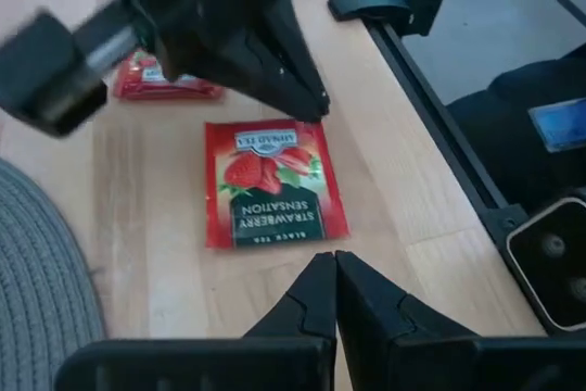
> Jaw opening for the red tea sachet at (271, 190)? Tell me briefly.
6.7 centimeters, roughly.
> Camera distance of the red tea sachet at (271, 190)? Tell me briefly.
It's about 17.9 centimeters away.
